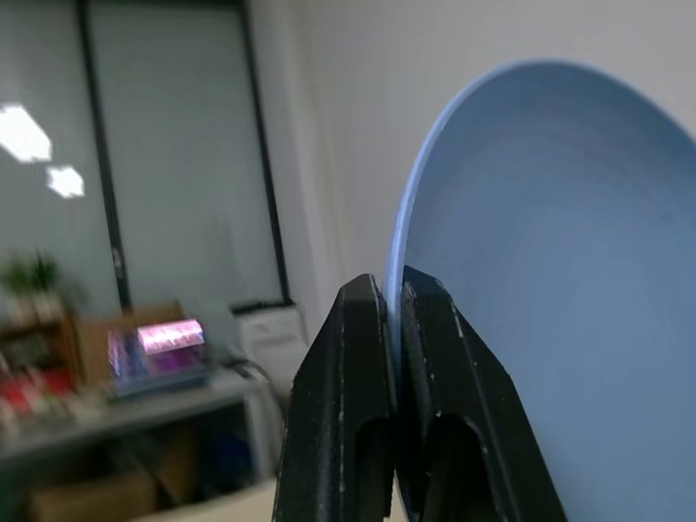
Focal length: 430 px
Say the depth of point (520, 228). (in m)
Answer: 0.138 m, roughly.
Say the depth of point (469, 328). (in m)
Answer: 0.071 m, roughly.
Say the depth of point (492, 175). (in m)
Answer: 0.133 m, roughly.
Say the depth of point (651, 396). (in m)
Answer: 0.140 m, roughly.
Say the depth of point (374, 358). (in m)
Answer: 0.066 m, roughly.
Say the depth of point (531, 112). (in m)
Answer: 0.139 m, roughly.
